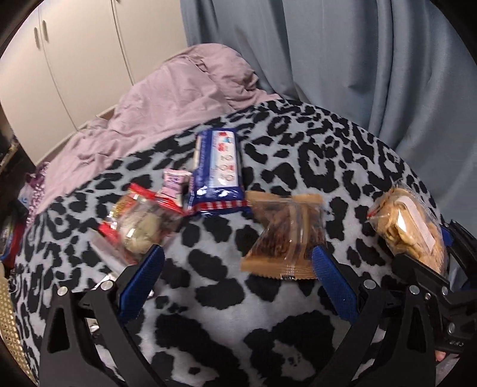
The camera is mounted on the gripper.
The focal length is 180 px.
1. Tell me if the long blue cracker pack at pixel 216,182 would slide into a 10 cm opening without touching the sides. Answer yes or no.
Yes.
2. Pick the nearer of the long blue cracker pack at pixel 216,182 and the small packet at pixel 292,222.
The small packet.
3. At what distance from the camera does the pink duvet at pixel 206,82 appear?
Roughly 59.8 cm.
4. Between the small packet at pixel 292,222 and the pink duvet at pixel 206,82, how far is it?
Roughly 67.0 cm.
